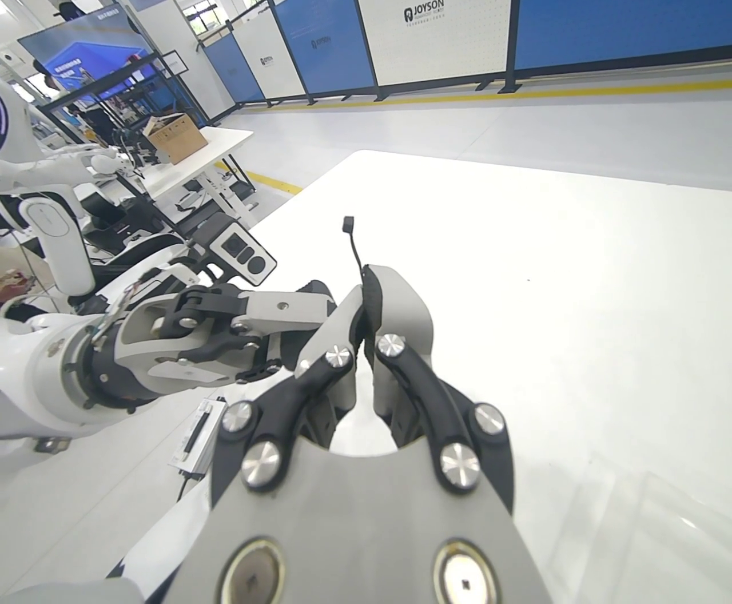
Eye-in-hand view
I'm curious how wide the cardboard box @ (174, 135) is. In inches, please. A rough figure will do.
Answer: 9 in
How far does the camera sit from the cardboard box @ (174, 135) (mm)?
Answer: 1311 mm
